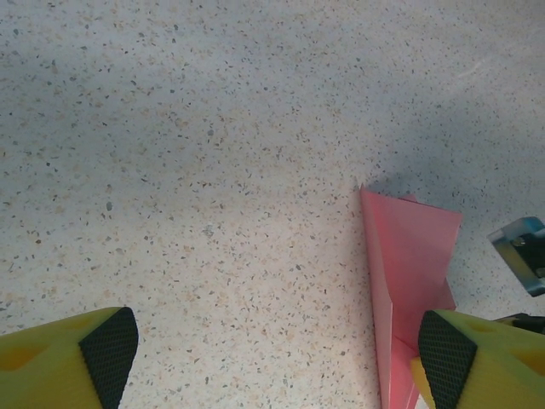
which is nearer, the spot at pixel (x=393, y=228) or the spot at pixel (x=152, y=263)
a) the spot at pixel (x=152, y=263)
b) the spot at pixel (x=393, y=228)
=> a
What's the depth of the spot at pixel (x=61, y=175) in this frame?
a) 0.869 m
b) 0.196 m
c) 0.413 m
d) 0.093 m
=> b
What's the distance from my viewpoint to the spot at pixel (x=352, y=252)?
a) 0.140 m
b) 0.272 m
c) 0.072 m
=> b
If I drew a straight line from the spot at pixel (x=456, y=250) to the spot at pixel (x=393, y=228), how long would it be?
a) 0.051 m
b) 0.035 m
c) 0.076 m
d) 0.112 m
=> d
